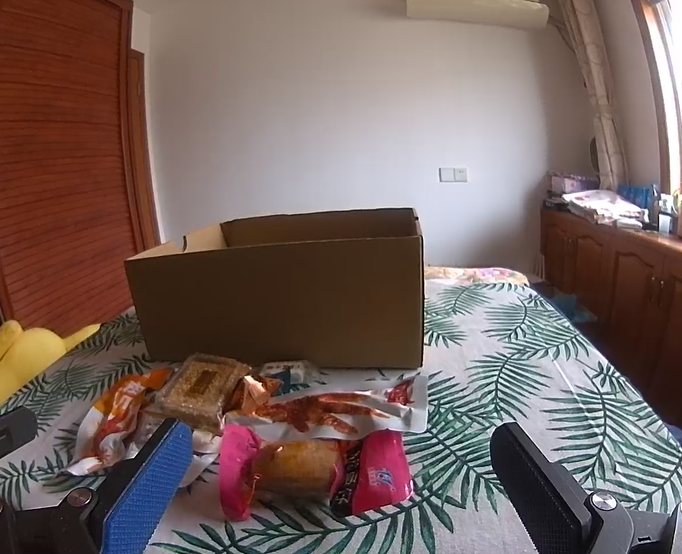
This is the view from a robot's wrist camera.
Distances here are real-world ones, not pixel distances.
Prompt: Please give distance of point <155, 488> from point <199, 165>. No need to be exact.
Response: About 2.2 m.

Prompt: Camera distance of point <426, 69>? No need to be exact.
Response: Close to 1.8 m.

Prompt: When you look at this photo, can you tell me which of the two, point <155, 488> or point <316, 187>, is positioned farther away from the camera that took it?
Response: It's point <316, 187>.

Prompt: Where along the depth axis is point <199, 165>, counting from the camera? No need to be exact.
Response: About 2.0 m.

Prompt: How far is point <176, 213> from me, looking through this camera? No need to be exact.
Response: I'd say 2.0 m.

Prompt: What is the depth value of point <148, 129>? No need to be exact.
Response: 1.9 m or so.

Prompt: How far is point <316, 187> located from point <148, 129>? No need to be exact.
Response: Roughly 1.1 m in a straight line.

